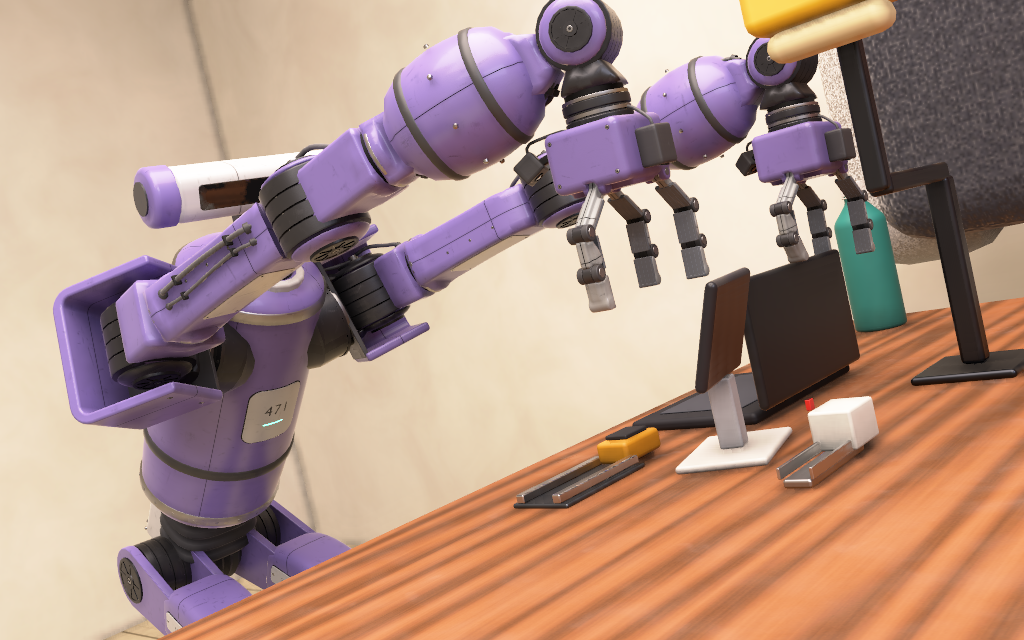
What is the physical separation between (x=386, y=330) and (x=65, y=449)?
2.382 metres

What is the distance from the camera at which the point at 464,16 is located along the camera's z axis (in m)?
3.078

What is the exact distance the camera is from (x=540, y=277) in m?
3.076

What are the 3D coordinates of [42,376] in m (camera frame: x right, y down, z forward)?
(-1.678, 0.202, 3.451)

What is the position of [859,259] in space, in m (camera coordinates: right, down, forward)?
(0.549, -0.096, 1.527)

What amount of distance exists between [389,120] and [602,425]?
221.9 cm

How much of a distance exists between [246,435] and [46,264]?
98.53 inches

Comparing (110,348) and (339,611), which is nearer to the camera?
(339,611)

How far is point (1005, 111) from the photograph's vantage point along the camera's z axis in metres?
1.521

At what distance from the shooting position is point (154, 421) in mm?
1266

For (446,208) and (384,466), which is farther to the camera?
(384,466)

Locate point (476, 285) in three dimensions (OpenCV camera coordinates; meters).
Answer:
(-0.120, -0.117, 3.270)

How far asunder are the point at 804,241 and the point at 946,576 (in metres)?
2.014

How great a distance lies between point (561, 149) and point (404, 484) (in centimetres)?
300.0

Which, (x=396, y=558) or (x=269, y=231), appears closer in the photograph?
(x=396, y=558)

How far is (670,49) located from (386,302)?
58.48 inches

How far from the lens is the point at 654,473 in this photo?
0.947m

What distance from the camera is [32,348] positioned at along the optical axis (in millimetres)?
3439

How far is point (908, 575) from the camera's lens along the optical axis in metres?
0.563

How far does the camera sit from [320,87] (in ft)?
11.842

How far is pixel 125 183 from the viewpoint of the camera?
3.772 metres

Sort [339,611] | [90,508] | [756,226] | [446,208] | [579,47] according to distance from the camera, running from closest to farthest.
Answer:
[339,611] → [579,47] → [756,226] → [446,208] → [90,508]

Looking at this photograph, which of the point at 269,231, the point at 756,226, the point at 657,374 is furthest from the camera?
the point at 657,374
